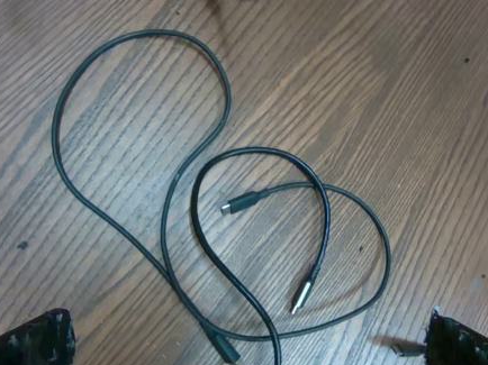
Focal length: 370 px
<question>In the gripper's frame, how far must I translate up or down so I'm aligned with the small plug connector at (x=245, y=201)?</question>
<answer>down 5.4cm</answer>
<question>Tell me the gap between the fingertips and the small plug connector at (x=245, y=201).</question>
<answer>19.5cm</answer>
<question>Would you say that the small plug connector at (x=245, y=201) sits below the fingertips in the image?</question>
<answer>no</answer>
